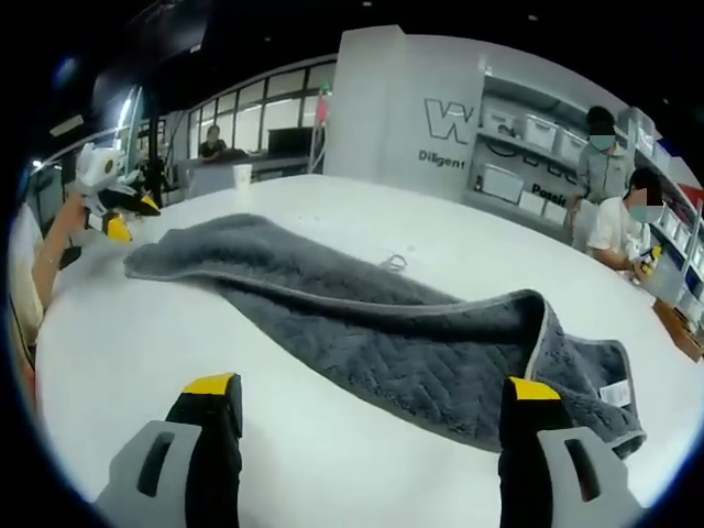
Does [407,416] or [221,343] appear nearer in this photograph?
[407,416]

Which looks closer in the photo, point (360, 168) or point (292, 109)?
point (360, 168)

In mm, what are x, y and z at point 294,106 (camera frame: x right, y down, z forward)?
(-1202, -2857, 3085)

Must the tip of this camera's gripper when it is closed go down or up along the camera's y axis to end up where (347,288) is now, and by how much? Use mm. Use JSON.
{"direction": "up", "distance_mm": 39}

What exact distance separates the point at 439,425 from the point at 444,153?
8.614 ft

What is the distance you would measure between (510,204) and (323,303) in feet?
6.85

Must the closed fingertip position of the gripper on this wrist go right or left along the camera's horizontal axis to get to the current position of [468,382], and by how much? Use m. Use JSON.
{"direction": "right", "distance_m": 0.069}

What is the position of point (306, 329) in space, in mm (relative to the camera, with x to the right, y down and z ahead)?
(-50, 48, 190)

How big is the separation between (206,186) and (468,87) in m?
3.14

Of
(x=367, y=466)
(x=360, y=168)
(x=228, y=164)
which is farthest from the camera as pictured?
(x=360, y=168)

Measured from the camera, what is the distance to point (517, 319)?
188mm

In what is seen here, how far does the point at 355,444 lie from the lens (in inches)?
4.65

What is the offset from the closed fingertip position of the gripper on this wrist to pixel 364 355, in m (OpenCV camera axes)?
(-0.011, 0.009, 0.045)

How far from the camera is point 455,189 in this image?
229.4 centimetres

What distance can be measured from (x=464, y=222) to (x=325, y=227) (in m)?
0.40

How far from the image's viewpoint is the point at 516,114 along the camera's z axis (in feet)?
5.20

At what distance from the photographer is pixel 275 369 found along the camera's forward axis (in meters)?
0.16

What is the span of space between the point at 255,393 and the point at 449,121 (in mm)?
2725

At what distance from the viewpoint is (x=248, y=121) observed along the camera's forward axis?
11.617 ft

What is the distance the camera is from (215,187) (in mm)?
2071

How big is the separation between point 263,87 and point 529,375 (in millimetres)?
5155

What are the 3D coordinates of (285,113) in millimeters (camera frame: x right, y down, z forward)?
(-1387, -2797, 3201)

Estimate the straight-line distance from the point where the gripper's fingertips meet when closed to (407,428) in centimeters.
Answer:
5.3

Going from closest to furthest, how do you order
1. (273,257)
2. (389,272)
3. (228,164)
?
1. (273,257)
2. (389,272)
3. (228,164)

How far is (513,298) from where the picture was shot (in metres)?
0.19

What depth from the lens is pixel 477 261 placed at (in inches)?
14.91

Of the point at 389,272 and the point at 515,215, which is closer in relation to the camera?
the point at 389,272
